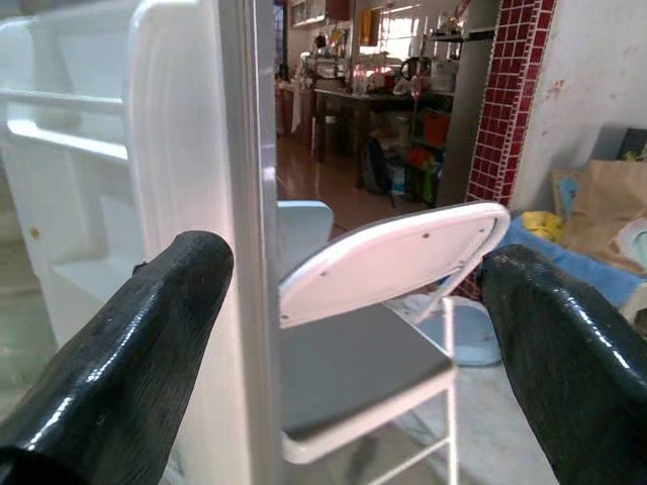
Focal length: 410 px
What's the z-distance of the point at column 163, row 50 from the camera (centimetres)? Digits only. 30.7
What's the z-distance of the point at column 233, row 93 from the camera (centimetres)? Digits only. 33.2
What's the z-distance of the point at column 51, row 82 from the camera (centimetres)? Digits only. 52.7
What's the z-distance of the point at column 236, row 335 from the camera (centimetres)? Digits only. 46.1
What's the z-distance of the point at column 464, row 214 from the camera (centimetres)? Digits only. 52.8
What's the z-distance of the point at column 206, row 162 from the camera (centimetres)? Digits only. 35.8
